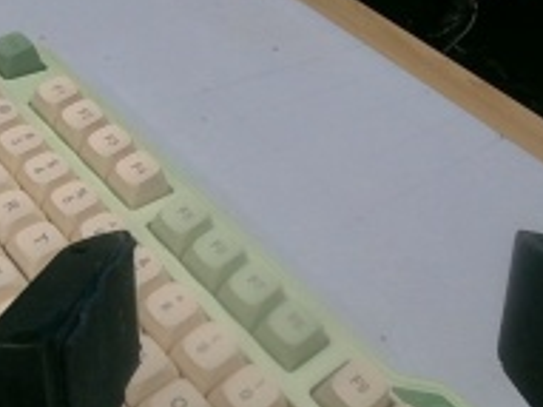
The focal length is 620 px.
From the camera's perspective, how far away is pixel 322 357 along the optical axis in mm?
197

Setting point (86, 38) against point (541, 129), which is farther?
point (541, 129)

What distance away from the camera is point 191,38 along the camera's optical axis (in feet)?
1.316

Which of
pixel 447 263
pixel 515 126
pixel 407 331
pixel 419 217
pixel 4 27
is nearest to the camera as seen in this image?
pixel 407 331

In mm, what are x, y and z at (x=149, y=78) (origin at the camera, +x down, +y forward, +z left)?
(-70, 356, 69)

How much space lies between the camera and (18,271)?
7.71 inches

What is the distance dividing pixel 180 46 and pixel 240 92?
54 mm

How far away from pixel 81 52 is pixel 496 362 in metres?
0.273

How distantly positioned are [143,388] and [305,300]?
62 mm

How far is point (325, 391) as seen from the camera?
7.22 inches

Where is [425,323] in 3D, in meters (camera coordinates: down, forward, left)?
(0.051, 0.262, -0.066)

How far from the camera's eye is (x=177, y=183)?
0.241 meters

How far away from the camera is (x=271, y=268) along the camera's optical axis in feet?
0.696

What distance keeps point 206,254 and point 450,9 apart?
5.937 ft

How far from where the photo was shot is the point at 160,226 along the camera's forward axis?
0.220 meters

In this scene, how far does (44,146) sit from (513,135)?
0.327 meters

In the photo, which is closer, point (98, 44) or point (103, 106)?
point (103, 106)

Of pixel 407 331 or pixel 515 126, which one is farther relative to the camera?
pixel 515 126

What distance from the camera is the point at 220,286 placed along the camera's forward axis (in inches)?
8.13

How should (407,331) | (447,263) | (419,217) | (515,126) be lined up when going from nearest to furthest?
(407,331) < (447,263) < (419,217) < (515,126)

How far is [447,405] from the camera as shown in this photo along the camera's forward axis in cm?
19.1

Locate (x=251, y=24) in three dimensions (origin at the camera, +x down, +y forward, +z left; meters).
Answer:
(-0.122, 0.436, 0.014)

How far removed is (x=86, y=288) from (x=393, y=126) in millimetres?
318
